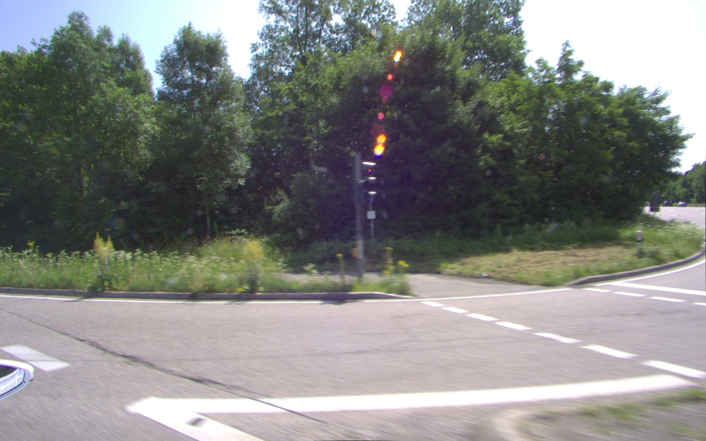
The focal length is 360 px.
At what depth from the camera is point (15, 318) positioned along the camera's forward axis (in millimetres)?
6508

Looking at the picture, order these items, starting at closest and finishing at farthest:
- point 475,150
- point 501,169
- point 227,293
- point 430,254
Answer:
point 227,293 < point 430,254 < point 475,150 < point 501,169

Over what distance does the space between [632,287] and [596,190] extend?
637 inches

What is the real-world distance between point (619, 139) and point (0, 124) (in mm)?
36750

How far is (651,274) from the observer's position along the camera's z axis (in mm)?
10654

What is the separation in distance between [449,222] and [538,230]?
4.80 metres

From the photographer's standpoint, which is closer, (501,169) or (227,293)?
(227,293)

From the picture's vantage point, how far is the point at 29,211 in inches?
835

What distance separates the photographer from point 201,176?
64.8 feet

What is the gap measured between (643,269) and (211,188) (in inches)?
671

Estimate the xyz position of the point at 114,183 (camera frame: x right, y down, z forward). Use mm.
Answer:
(-11645, -2045, 17632)

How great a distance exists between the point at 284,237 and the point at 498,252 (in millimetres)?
9384

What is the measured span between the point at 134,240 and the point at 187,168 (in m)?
4.80

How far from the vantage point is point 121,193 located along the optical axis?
700 inches

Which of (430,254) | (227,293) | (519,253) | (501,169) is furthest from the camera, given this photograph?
(501,169)

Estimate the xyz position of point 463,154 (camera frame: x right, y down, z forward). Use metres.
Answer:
(5.50, -3.48, 17.99)

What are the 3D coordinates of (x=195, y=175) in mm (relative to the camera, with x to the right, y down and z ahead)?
(-7588, -2400, 17383)

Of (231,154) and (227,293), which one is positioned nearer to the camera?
(227,293)

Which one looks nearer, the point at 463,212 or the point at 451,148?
the point at 451,148

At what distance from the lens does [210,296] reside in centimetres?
820

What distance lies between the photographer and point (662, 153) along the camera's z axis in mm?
22232

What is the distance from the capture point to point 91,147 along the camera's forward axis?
1650 centimetres

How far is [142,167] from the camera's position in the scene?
18.5 metres
